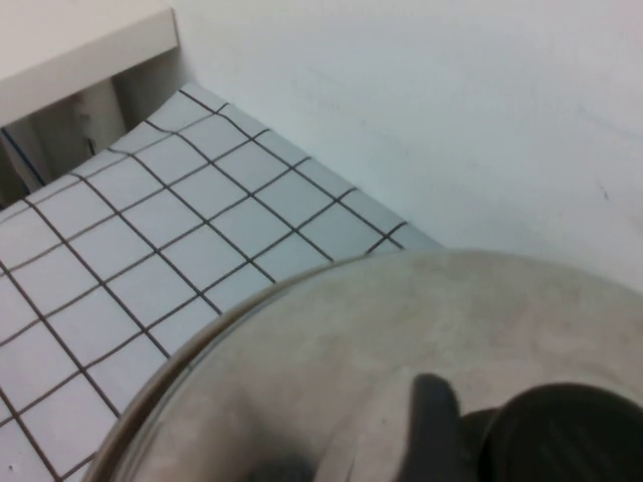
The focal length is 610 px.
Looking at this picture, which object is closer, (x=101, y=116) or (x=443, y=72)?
(x=443, y=72)

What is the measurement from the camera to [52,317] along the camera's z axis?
36.3 centimetres

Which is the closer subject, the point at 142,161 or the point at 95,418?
the point at 95,418

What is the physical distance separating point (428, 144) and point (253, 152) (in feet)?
0.494

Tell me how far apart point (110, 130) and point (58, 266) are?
179 mm

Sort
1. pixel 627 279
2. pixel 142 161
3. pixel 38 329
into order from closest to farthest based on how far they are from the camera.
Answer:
pixel 627 279, pixel 38 329, pixel 142 161

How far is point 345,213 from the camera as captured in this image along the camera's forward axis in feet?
1.343

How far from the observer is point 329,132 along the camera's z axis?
0.408 metres

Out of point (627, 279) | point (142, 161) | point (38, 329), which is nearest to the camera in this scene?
point (627, 279)

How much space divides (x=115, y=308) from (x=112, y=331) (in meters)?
0.016

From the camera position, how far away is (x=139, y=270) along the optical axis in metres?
0.383

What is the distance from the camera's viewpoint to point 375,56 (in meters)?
0.340

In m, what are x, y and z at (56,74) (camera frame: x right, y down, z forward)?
(-0.186, -0.127, 0.435)

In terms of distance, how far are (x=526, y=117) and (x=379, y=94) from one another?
94 millimetres

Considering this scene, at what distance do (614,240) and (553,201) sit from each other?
3.4 centimetres

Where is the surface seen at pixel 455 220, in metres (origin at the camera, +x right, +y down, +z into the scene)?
(0.081, -0.020, 0.365)

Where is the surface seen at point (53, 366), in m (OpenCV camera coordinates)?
(-0.149, 0.063, 0.346)

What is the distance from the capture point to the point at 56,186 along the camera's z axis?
1.397 ft

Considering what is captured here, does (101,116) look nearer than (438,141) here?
No

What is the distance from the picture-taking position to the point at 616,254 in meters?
0.295

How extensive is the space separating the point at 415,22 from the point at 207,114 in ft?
0.706

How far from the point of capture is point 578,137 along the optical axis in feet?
0.909

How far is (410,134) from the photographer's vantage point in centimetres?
35.3
